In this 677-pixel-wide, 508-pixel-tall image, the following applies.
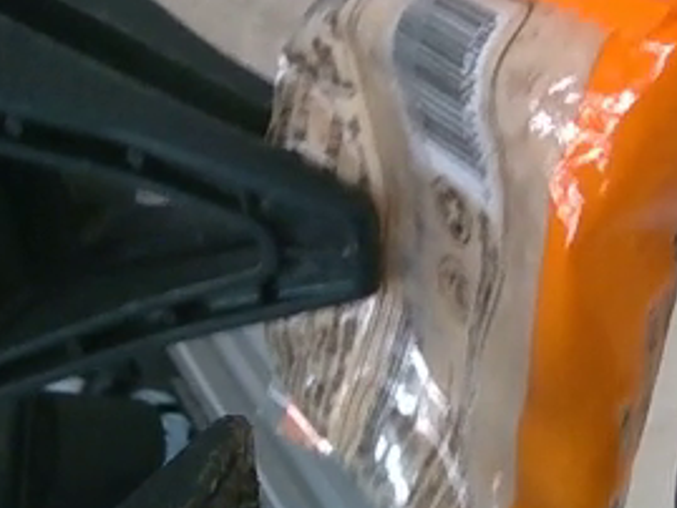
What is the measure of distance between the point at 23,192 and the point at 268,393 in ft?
1.02

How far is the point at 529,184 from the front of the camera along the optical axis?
3.50 inches

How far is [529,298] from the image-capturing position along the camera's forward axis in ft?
0.31

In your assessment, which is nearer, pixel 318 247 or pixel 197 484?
pixel 197 484

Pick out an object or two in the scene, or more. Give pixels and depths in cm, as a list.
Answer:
- orange packet (532,194): 8.9 cm

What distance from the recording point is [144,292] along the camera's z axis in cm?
14.0

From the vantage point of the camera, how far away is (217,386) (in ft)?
1.58

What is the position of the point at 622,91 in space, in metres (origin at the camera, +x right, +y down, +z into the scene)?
(0.024, -0.013, 0.080)

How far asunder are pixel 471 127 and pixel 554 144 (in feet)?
0.04

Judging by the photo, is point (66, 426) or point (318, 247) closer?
point (318, 247)

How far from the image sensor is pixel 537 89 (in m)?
0.09

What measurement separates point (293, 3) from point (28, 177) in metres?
0.36

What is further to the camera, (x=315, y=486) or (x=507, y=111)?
(x=315, y=486)

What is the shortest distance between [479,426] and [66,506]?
34.8cm

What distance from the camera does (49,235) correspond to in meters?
0.16

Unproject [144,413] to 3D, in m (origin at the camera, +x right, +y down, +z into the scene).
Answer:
(-0.085, 0.070, 0.468)

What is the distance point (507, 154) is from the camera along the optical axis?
0.300ft

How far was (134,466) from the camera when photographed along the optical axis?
1.475 ft
